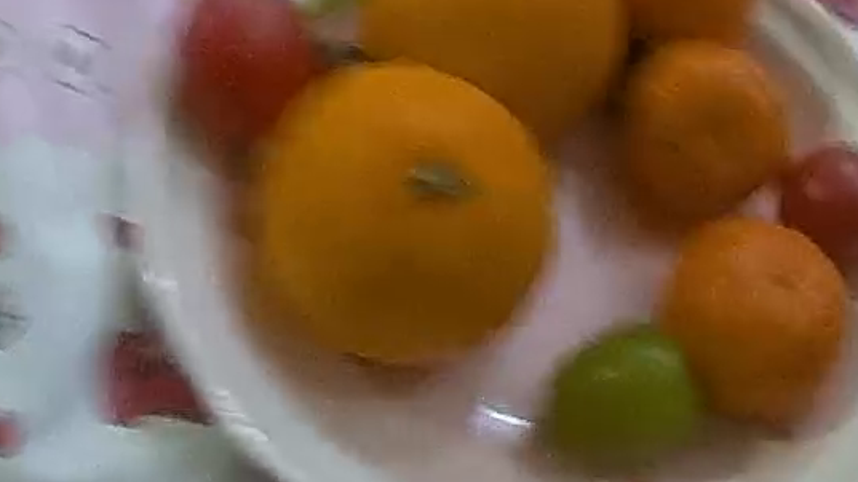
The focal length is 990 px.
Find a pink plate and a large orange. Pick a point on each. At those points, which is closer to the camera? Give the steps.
Pink plate: at (425, 462), depth ≈ 20.2 cm
Large orange: at (398, 195), depth ≈ 18.1 cm
Compare the depths: 18.1 < 20.2
Answer: large orange
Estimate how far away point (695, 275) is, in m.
0.204
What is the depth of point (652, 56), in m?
0.230
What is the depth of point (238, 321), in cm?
20.4
